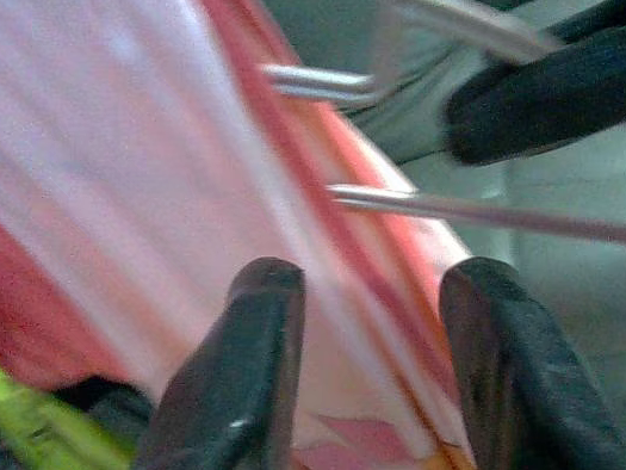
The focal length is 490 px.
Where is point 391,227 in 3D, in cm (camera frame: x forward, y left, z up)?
(17.6, -2.9, 0.3)

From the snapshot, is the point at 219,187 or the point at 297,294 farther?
the point at 219,187

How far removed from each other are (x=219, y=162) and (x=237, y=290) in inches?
3.85

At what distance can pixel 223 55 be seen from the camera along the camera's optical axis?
15.3 centimetres

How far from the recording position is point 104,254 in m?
0.219

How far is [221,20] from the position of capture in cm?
15.0

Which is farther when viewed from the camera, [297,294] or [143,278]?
[143,278]

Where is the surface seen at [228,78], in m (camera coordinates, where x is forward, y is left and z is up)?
(0.155, 0.027, 0.050)

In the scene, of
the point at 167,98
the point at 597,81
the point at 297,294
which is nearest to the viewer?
the point at 297,294

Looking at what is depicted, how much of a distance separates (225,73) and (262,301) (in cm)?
10.2

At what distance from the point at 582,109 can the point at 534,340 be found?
0.099 meters

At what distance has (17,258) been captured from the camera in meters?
0.250

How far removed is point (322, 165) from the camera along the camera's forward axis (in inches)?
6.96

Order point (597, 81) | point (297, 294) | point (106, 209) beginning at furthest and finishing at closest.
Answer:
point (106, 209), point (597, 81), point (297, 294)

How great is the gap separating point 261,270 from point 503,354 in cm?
4.6

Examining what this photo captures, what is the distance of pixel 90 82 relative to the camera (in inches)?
6.79

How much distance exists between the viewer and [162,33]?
151 millimetres

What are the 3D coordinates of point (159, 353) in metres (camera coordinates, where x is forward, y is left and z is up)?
(0.241, 0.077, -0.059)

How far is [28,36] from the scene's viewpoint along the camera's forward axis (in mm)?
170

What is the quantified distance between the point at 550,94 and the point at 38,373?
0.321 metres

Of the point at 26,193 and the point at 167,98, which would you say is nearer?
the point at 167,98

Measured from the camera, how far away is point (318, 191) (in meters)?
0.172
